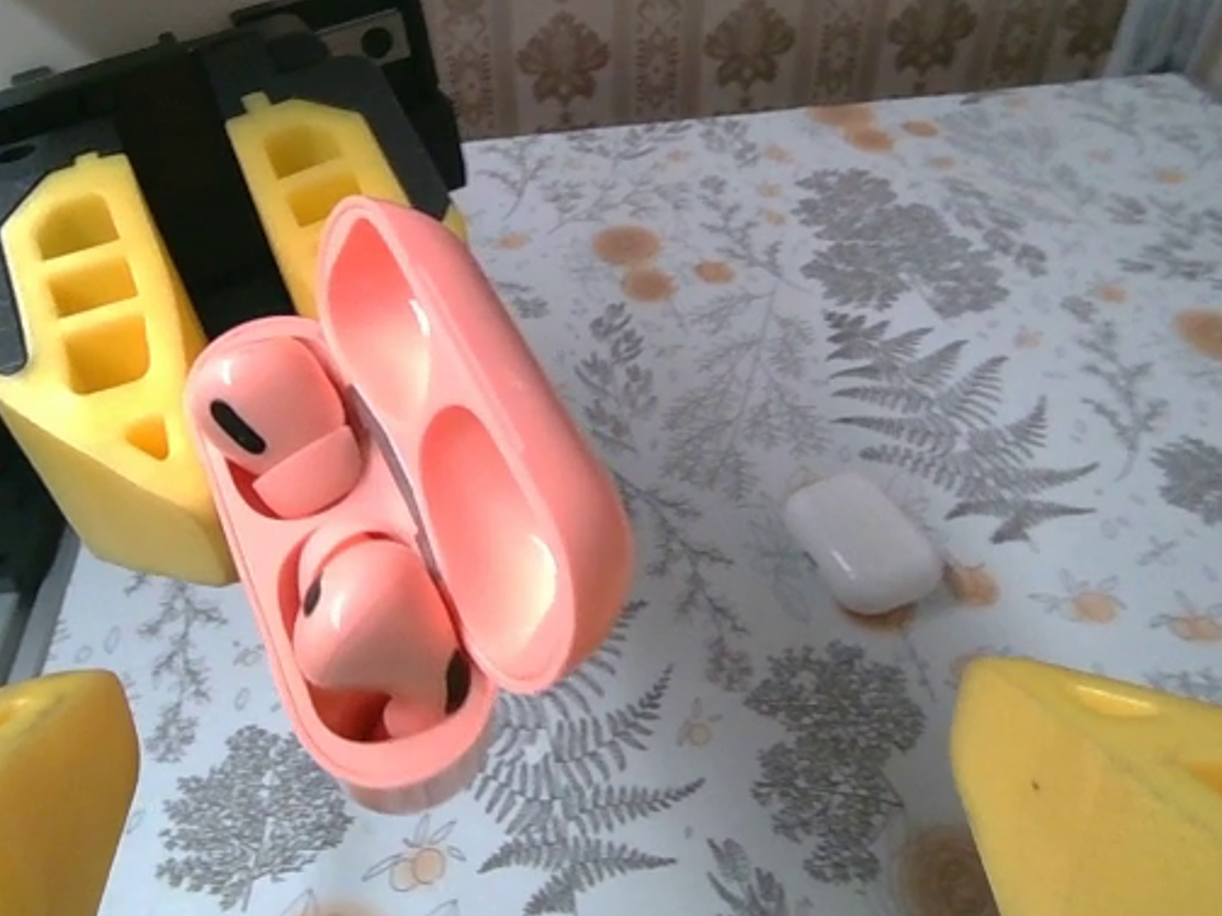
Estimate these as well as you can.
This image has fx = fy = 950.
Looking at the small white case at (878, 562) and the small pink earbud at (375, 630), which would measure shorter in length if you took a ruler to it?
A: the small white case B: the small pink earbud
B
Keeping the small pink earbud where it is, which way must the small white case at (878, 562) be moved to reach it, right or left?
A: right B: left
B
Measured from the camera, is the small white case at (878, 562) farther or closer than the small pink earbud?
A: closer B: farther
B
